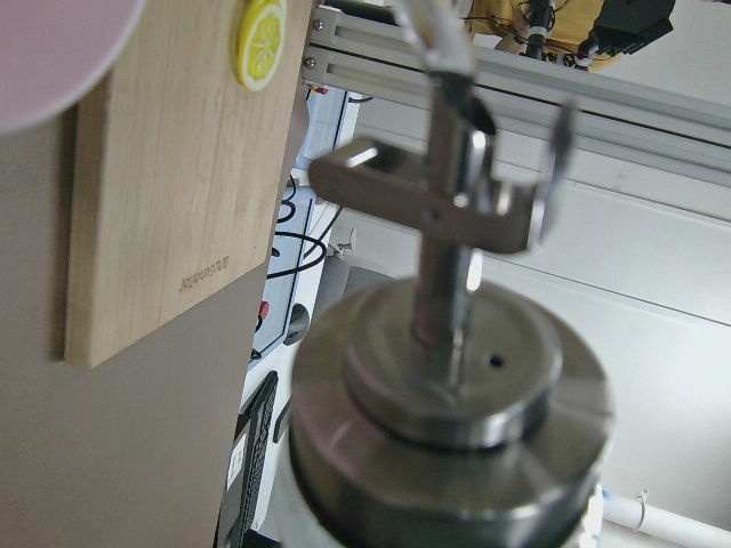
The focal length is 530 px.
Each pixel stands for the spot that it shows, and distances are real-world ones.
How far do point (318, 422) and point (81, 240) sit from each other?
0.617ft

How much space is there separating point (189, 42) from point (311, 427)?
23.6cm

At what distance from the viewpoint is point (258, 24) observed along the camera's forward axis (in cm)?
33.2

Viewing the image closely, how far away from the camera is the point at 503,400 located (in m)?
0.131

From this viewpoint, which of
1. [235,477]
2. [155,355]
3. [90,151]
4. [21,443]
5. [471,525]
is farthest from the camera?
[235,477]

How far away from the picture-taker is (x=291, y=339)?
3.625 feet

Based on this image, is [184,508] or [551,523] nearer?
[551,523]

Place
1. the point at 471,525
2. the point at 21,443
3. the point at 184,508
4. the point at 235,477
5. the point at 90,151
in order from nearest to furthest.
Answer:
the point at 471,525 → the point at 90,151 → the point at 21,443 → the point at 184,508 → the point at 235,477

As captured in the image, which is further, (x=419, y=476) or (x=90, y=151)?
(x=90, y=151)

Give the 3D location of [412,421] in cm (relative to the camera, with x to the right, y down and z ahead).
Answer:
(1.1, 3.7, 12.9)

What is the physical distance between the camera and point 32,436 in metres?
0.281

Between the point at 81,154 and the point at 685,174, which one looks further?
the point at 685,174

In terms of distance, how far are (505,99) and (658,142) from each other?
0.132 metres

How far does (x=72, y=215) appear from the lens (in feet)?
0.853

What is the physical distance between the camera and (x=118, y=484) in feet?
1.283

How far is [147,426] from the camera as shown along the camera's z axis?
0.410 m

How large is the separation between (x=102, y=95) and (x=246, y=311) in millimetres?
332

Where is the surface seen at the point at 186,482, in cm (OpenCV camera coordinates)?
(-18.0, 21.0, 52.7)

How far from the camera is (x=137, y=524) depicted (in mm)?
445

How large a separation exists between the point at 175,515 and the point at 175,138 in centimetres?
39.5

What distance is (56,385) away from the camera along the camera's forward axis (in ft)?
0.948

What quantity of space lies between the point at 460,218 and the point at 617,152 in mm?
393

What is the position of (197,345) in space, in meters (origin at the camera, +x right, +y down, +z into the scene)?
(-0.146, 0.063, 0.453)
